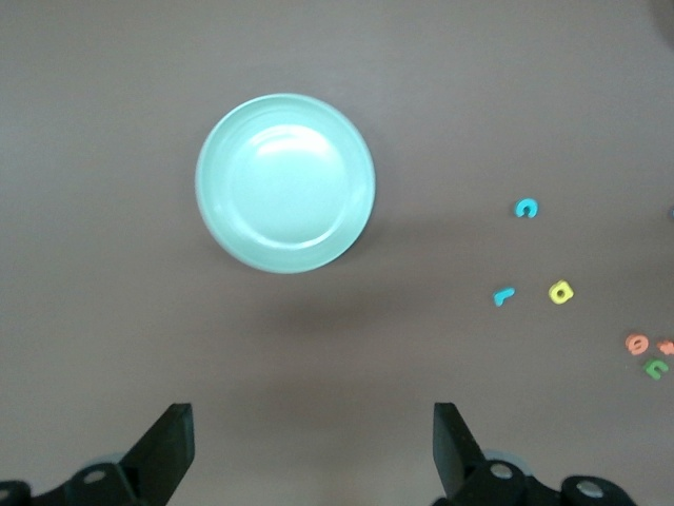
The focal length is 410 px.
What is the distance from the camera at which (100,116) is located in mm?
459

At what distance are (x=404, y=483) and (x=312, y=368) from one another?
0.223m

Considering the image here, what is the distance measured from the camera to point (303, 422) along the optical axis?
0.553 meters

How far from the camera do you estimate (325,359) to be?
53.2cm

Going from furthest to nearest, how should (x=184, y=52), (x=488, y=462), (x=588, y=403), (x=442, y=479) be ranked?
(x=588, y=403) > (x=184, y=52) > (x=442, y=479) > (x=488, y=462)

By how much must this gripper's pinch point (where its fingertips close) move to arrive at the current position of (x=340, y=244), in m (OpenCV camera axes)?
(0.011, -0.078, 0.312)

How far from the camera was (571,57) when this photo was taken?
45.1 centimetres

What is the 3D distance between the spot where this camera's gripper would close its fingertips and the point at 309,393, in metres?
0.398

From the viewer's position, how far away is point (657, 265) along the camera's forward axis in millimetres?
508

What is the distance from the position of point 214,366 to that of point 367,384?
0.202 metres

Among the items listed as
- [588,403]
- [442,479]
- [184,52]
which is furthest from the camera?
[588,403]

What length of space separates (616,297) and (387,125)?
1.199 ft

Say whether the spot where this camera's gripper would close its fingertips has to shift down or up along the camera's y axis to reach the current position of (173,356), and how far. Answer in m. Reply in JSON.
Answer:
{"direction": "down", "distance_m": 0.067}

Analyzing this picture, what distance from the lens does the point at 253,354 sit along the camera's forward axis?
1.736 feet

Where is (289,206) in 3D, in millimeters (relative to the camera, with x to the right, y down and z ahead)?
(-60, -60, 480)

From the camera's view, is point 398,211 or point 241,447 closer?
point 398,211

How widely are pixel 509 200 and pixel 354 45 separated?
0.828 feet

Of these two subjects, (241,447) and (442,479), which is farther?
(241,447)

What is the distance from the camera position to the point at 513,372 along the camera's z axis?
0.540 m

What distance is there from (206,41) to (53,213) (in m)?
0.273

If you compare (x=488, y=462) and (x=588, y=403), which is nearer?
(x=488, y=462)

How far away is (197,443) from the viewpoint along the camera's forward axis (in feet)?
1.827

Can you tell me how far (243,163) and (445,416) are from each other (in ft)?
1.302

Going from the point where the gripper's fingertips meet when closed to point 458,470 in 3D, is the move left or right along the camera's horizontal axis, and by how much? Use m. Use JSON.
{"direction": "right", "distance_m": 0.045}

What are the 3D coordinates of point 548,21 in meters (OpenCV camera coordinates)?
(0.227, -0.258, 0.443)

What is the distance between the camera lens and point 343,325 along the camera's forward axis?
1.711 feet

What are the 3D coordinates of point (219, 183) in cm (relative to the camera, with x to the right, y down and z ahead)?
(-13.8, -8.4, 46.5)
